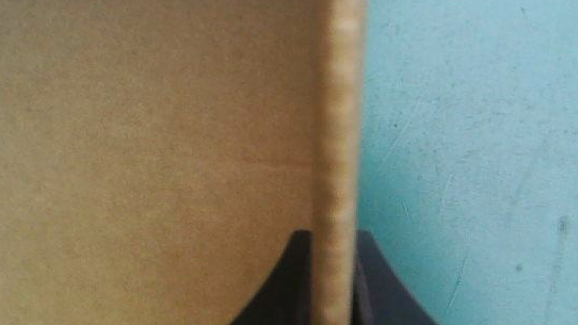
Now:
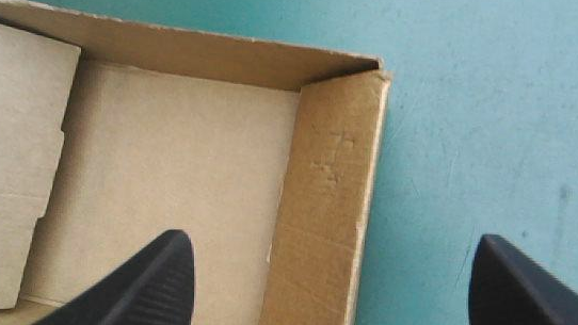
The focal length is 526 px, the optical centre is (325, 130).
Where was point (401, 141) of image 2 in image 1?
[392, 161]
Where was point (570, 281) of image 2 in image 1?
[566, 322]
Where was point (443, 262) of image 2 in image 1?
[429, 292]
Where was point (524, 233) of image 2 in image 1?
[518, 267]
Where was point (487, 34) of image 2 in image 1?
[488, 54]
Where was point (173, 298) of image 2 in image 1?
on the gripper
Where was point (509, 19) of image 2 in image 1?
[511, 39]
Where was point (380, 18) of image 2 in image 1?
[377, 34]
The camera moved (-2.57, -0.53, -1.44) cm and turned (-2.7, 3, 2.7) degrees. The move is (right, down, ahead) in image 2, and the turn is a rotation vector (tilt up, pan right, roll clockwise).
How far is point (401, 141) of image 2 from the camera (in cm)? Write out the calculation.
Match in image 1: (392, 161)
Lens distortion: small
Corrected for the turn = (392, 161) rotated by (2.7, -3, -2.7) degrees = (365, 134)
Disparity in x = 365 - 401 = -36 px
Pixels from centre = 365 - 325 = 40 px
Depth = (focal length × move right - pixels from centre × move ahead) / disparity = (526 × (-2.57) - 40 × (-1.44)) / (-36) = (-1351.82 - (-57.6)) / (-36) = -1294.22 / (-36) = 36.0 cm
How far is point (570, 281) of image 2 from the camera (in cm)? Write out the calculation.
Match in image 1: (566, 322)
Lens distortion: small
Corrected for the turn = (566, 322) rotated by (2.7, -3, -2.7) degrees = (538, 280)
Disparity in x = 538 - 570 = -32 px
Pixels from centre = 538 - 325 = 213 px
Depth = (focal length × move right - pixels from centre × move ahead) / disparity = (526 × (-2.57) - 213 × (-1.44)) / (-32) = (-1351.82 - (-306.72)) / (-32) = -1045.1 / (-32) = 32.7 cm
